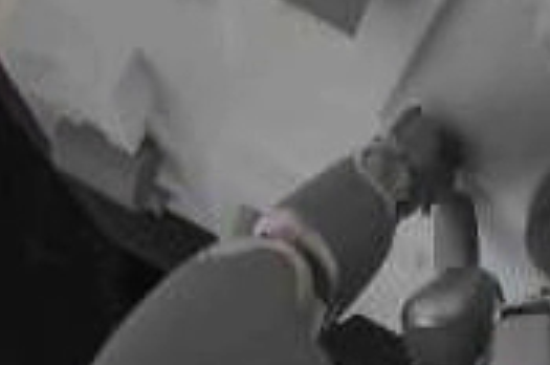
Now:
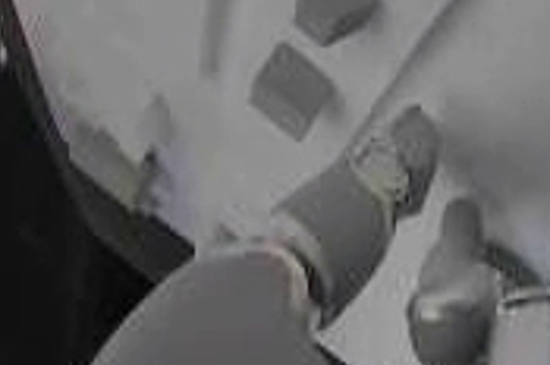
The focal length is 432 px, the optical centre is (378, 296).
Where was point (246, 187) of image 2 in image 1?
[271, 151]
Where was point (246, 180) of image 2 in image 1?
[270, 142]
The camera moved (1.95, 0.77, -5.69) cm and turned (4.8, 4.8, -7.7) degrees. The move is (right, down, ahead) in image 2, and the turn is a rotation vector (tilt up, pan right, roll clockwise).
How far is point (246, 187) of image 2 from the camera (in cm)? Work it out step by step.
Same point in image 1: (271, 151)
Lens distortion: too large to triangulate
Depth ≈ 23.2 cm
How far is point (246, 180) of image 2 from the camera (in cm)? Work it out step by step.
Same point in image 1: (270, 142)
Lens distortion: too large to triangulate
Depth ≈ 22.6 cm
